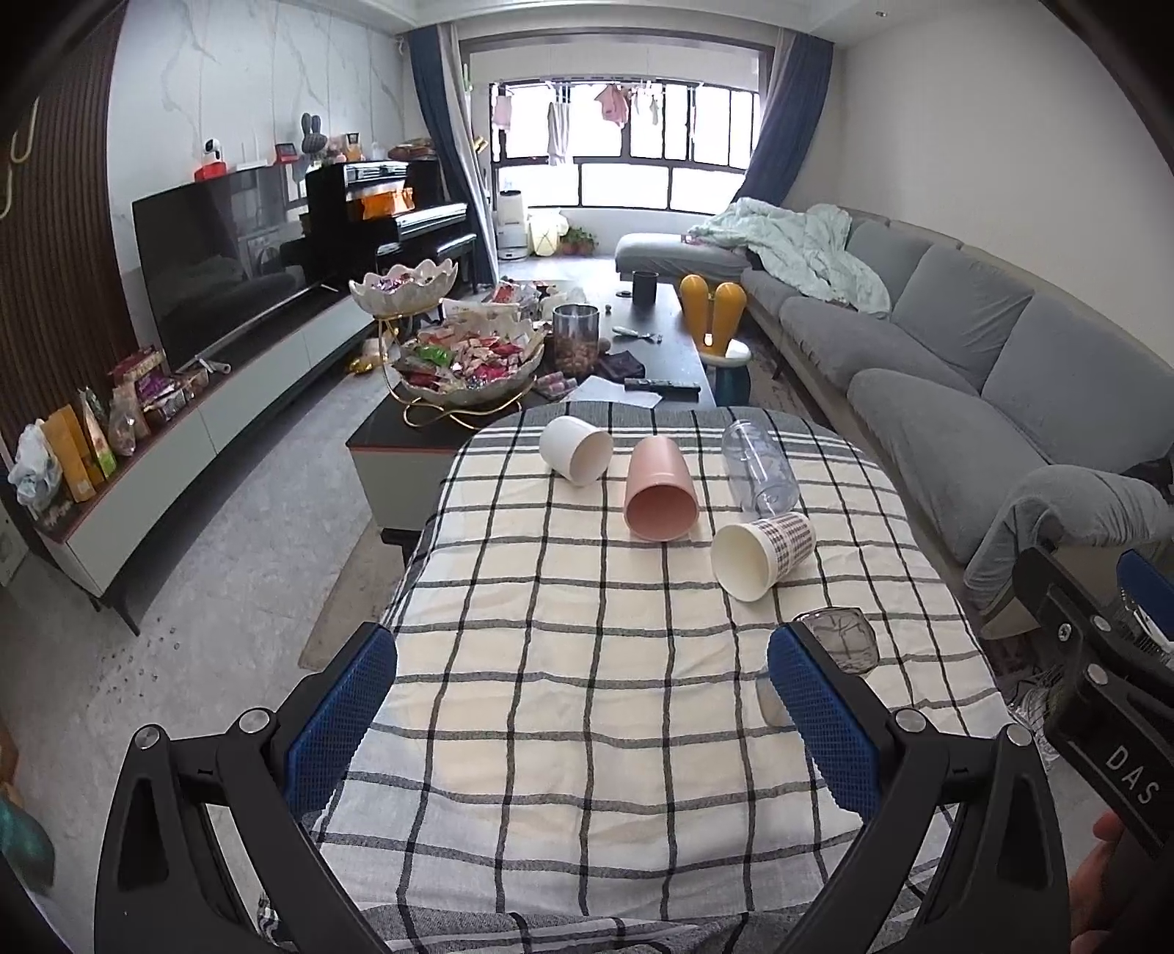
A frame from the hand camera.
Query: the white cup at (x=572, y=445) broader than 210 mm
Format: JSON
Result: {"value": false}
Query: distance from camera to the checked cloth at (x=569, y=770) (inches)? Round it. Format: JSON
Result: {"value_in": 11}
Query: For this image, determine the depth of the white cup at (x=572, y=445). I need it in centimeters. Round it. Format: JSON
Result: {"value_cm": 49}
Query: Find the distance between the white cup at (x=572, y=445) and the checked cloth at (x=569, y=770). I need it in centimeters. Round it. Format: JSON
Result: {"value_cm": 33}
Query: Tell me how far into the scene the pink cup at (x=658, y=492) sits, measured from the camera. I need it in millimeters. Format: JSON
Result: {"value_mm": 461}
